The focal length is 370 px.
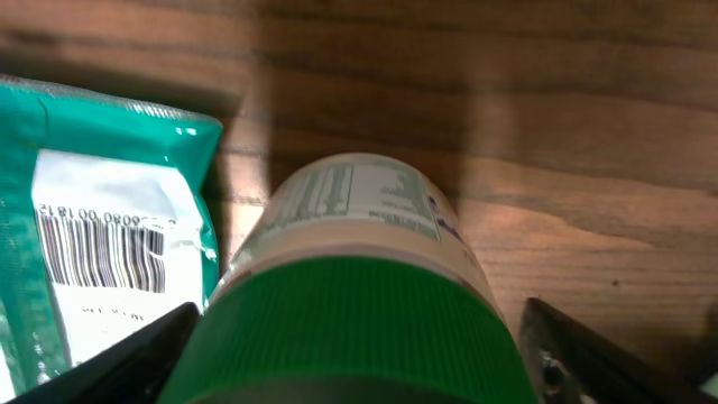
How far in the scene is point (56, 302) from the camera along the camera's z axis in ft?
0.413

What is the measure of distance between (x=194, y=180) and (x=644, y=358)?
0.609ft

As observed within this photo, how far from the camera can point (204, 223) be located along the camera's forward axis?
118 mm

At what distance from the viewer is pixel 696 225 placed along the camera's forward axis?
12.3cm

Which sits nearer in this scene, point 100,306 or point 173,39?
point 173,39

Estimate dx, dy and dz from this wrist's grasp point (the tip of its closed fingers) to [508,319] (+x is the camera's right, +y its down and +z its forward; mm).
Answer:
(61, 12, 48)

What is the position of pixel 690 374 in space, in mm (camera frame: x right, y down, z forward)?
(139, 72, 150)

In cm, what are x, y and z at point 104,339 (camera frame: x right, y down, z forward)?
(-9.4, 5.2, 13.6)

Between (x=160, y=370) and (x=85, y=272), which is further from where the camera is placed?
(x=85, y=272)

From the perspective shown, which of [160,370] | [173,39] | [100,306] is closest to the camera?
[160,370]

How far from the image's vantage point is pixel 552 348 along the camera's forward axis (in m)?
0.080

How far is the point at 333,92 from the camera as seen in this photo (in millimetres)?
110

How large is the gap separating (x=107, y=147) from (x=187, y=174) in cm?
2.5

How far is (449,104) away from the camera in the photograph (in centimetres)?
11.1

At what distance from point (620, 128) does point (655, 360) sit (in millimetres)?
104

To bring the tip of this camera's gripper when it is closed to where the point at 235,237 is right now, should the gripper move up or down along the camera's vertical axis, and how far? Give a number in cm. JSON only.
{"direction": "up", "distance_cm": 2.1}

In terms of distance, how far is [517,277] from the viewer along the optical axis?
0.134m

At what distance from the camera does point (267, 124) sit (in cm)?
11.5

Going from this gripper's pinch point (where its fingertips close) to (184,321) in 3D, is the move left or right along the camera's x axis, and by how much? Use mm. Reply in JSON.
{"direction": "left", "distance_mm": 40}

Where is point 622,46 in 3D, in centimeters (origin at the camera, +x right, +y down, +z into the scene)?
(7.5, -4.4, 10.2)

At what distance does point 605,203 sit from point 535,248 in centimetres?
2.7

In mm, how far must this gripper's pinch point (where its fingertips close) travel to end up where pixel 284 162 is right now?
58

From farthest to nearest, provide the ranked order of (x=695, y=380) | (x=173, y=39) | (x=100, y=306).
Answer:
(x=695, y=380) → (x=100, y=306) → (x=173, y=39)

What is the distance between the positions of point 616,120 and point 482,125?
1.59 inches

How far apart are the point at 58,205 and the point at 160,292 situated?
42 mm

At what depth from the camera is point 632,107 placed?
108mm
